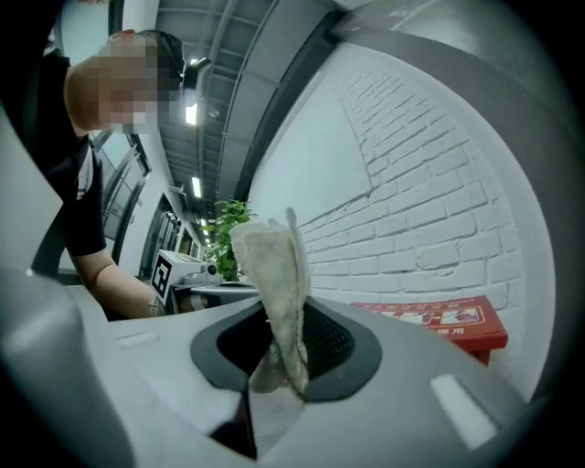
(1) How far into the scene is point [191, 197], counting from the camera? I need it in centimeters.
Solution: Maybe 435cm.
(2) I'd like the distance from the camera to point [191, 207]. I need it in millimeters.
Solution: 4799mm, roughly.
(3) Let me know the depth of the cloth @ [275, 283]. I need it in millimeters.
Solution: I'd say 92mm.
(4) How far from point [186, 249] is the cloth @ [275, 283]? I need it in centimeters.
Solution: roughly 613cm
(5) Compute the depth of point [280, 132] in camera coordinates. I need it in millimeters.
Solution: I'd estimate 1814mm.
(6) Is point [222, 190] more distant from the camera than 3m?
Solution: yes
